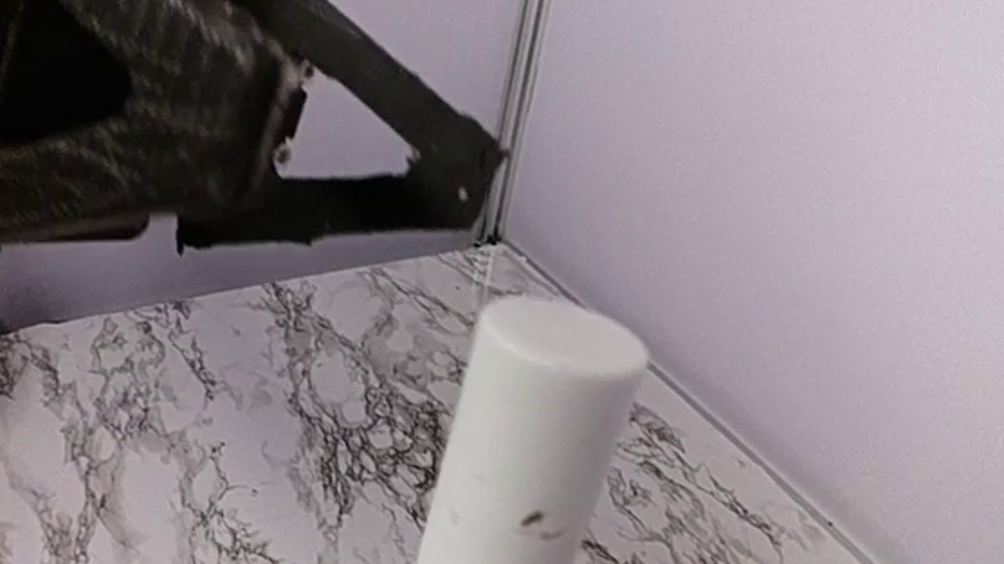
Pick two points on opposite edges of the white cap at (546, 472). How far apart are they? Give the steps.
Real size ≈ 1.5 cm
Opposite edges: (450, 438), (601, 492)
Size in the image = sqrt((601 - 450)^2 + (492 - 438)^2) = 160 px
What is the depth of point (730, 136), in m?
0.613
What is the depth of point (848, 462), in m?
0.550
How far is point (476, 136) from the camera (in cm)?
10.3
